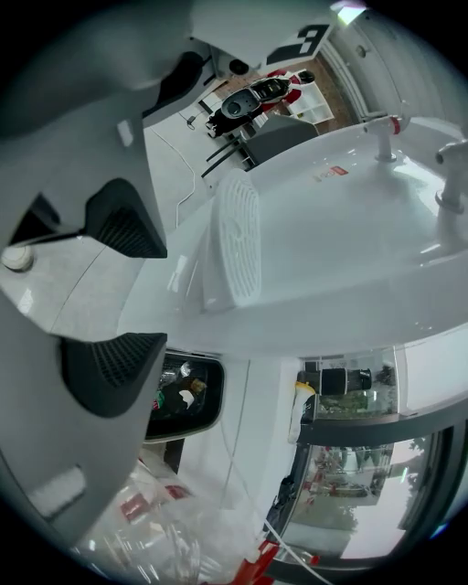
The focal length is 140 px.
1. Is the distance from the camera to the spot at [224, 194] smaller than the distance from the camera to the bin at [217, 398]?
Yes.
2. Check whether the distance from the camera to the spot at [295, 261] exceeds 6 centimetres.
Yes.
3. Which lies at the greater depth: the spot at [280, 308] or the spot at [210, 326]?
The spot at [210, 326].
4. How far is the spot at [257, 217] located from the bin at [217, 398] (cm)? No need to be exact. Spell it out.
Forty-five centimetres.
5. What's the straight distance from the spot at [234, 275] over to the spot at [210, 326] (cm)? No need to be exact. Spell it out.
Four centimetres.
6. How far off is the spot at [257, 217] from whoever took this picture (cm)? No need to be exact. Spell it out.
Sixteen centimetres.
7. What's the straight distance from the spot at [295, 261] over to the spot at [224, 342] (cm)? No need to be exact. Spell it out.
Eight centimetres.
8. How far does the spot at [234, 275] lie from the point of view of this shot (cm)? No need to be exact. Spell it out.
Nine centimetres.
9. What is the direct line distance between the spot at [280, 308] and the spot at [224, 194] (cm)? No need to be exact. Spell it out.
Eleven centimetres.
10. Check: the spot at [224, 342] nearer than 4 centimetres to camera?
No.
